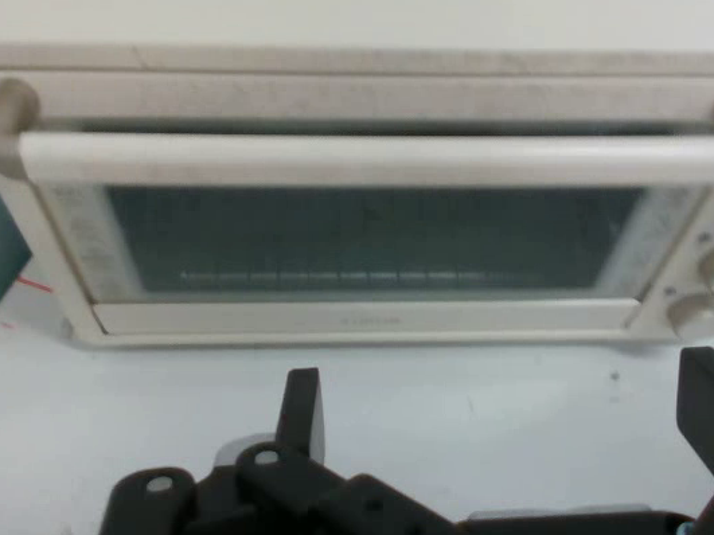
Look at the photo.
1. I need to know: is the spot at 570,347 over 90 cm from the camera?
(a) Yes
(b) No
b
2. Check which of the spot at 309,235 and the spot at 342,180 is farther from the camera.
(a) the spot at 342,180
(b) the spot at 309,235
b
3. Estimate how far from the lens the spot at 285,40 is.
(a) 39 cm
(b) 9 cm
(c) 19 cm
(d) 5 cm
a
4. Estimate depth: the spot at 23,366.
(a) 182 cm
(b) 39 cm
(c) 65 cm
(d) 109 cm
c
